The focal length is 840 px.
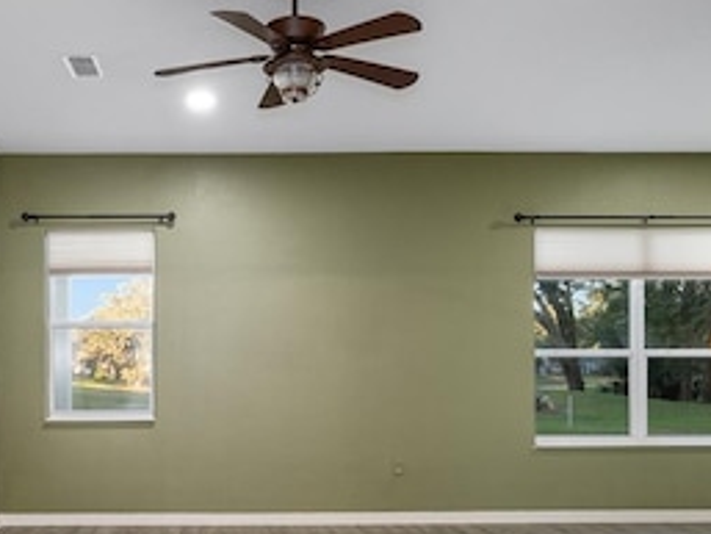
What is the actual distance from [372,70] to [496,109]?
211 cm

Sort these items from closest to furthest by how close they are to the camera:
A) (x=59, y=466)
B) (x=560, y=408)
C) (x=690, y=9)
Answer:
(x=690, y=9) → (x=59, y=466) → (x=560, y=408)

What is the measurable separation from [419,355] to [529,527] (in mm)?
1500

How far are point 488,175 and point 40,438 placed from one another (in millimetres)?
3976

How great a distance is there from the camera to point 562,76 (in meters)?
5.14

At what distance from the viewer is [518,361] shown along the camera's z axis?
6.66m

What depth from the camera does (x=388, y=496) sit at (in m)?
6.36

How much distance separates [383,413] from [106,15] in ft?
12.2

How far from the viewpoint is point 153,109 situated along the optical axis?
5257mm

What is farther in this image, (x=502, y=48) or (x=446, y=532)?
(x=446, y=532)

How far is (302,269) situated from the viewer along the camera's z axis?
6.48 m

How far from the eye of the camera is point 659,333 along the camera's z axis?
766 cm

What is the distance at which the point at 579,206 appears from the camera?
22.7 ft

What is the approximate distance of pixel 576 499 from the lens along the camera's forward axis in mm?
6627

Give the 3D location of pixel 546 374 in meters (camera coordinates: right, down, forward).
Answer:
(1.66, 1.01, 7.90)

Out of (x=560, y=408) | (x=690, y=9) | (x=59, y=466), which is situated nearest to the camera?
(x=690, y=9)

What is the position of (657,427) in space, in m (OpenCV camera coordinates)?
(2.32, 1.30, 7.04)

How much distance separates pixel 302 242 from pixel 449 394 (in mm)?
1617

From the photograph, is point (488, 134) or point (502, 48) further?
point (488, 134)

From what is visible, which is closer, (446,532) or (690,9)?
(690,9)

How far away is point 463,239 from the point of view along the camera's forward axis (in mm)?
6732

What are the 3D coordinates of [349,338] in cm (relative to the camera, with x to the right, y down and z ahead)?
(-7, 57, 648)

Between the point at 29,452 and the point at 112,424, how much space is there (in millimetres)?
663
